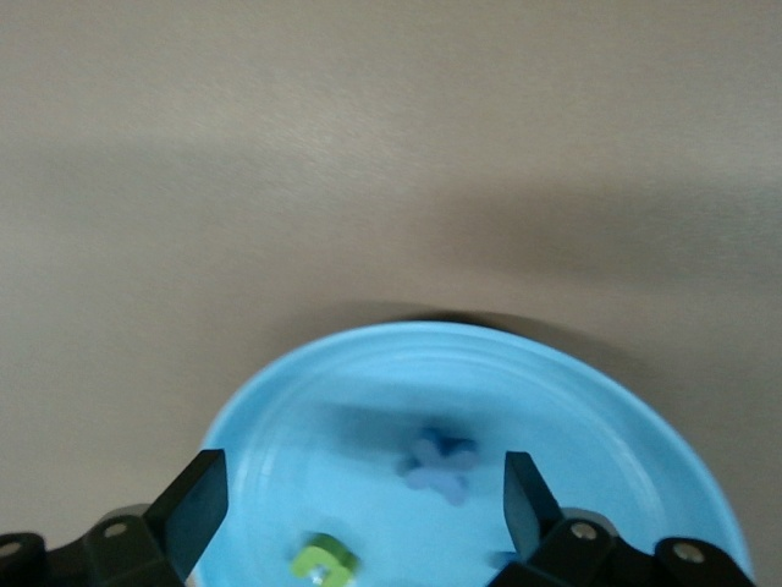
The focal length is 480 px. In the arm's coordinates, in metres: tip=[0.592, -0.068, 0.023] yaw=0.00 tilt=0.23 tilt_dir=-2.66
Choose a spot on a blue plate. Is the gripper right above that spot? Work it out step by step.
Blue plate: at (315, 434)
Spot straight below the gripper: (382, 442)
Offset right in the image ≈ -0.027 m
Offset up in the image ≈ 0.002 m
Image right, in the arm's axes = (cos(yaw), sin(yaw)) = (cos(0.00), sin(0.00)) = (1.000, 0.000)
Image up, in the arm's axes = (-sin(yaw), cos(yaw)) = (0.000, 1.000)
Move = offset right × image right + offset up × image up = -0.027 × (1.000, 0.000) + 0.002 × (0.000, 1.000) = (-0.027, 0.002) m
New position = tip + move = (0.592, -0.068) + (-0.027, 0.002) = (0.565, -0.066) m
Length of the move = √((-0.027)² + 0.002²) = 0.027 m
Lined up (within 0.02 m)? 0.027 ≥ 0.02, so no
